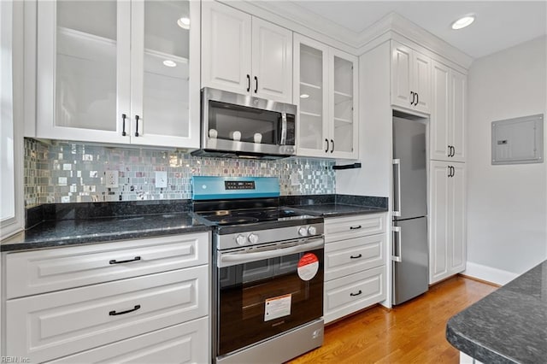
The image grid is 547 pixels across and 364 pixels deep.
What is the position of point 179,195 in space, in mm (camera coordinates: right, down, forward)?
(-739, 105, 1925)

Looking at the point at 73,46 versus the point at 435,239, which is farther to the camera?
the point at 435,239

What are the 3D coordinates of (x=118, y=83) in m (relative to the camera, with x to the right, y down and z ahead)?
(-0.93, -0.59, 1.47)

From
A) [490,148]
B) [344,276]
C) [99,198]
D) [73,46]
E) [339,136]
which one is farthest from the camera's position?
[490,148]

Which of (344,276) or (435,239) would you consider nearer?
(344,276)

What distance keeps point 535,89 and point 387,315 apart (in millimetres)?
2803

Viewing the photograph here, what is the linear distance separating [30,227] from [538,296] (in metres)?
2.09

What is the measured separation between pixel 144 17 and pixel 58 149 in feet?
3.27

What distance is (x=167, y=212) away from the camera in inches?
73.3

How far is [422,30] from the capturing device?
2.39 meters

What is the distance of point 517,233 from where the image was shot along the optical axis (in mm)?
2666

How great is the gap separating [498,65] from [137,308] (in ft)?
13.7

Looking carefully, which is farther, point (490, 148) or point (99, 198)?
point (490, 148)

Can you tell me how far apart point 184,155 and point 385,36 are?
6.89 feet

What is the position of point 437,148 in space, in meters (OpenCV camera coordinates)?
(1.79, -0.37, 2.66)

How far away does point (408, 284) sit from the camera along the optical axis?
2.37m

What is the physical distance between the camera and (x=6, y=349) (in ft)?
3.28

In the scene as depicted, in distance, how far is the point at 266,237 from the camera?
1548mm

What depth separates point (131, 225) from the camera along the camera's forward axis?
1.41 meters

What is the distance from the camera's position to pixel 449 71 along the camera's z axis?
282 centimetres

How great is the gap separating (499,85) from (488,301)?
339 cm

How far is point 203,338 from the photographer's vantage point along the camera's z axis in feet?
4.65

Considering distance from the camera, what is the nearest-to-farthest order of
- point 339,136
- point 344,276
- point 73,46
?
point 73,46 → point 344,276 → point 339,136
